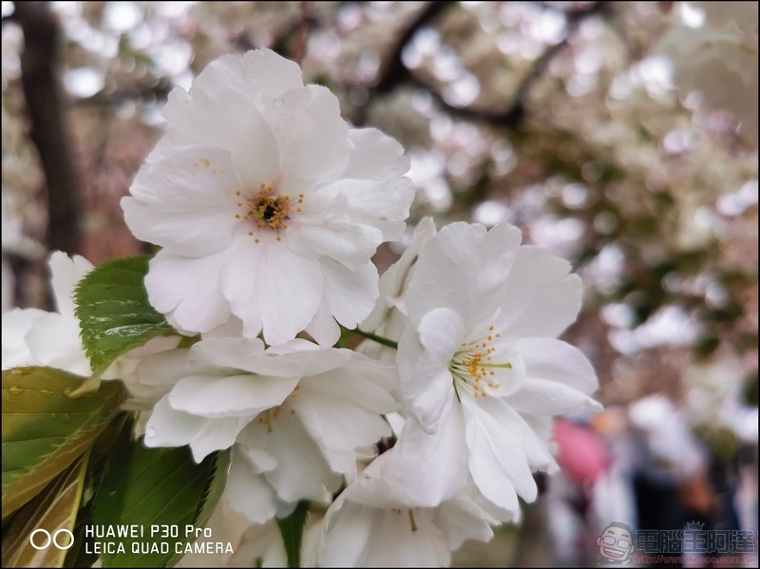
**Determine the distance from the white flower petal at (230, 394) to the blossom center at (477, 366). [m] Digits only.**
0.041

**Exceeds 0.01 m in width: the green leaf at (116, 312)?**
Yes

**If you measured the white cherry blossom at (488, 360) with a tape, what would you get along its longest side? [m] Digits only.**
0.044

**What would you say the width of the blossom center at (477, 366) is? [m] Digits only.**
0.011

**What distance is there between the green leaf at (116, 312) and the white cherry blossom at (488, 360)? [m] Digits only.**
0.061

